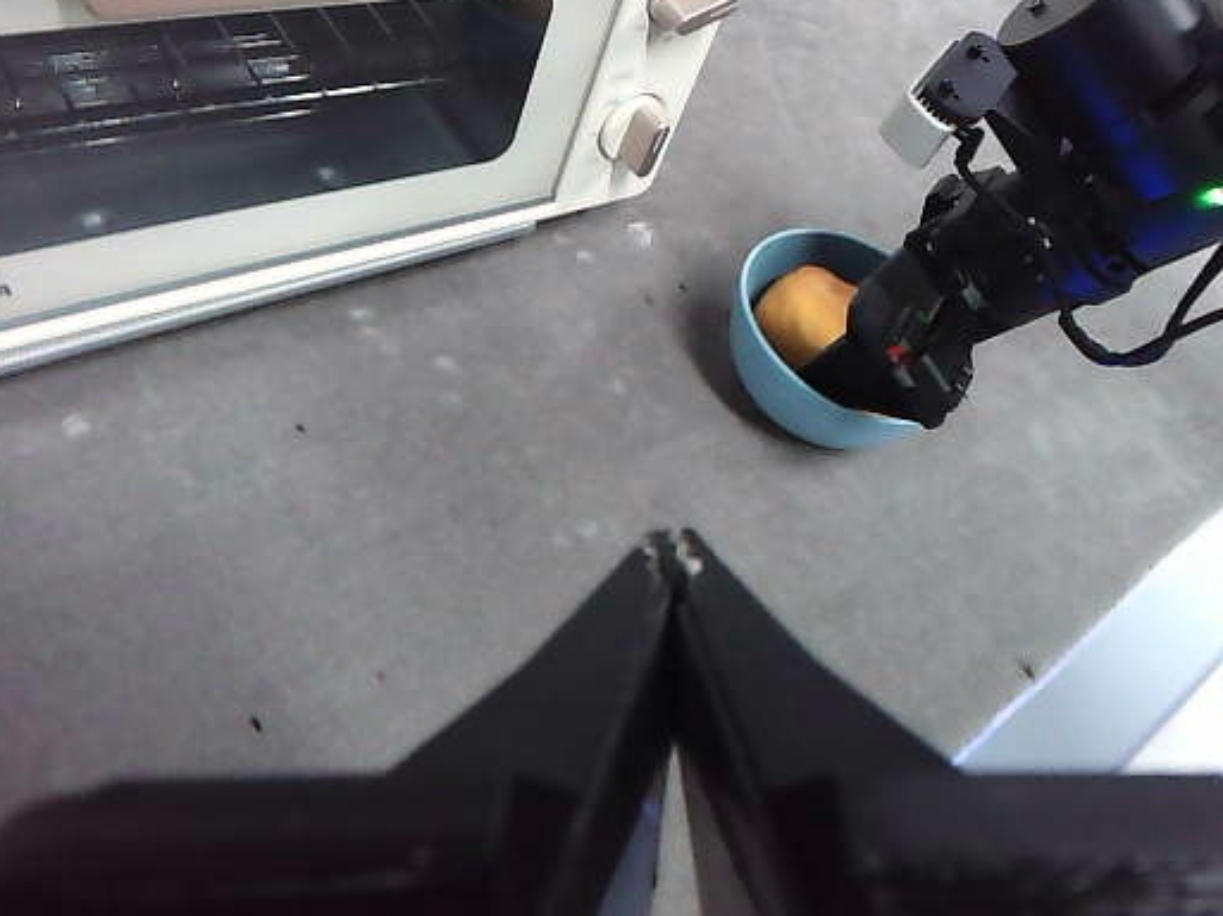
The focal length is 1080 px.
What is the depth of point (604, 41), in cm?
47.1
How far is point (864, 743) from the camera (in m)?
0.081
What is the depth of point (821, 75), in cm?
77.6
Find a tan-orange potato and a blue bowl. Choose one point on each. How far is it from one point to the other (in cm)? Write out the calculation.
Tan-orange potato: pixel (802, 311), depth ≈ 50.9 cm
Blue bowl: pixel (783, 401), depth ≈ 49.7 cm
Difference in the image plane ≈ 4.3 cm
Depth difference = 50.9 − 49.7 = 1.2 cm
Distance = √(difference in the image plane² + depth difference²) = √(4.3² + 1.2²) = 4.5 cm
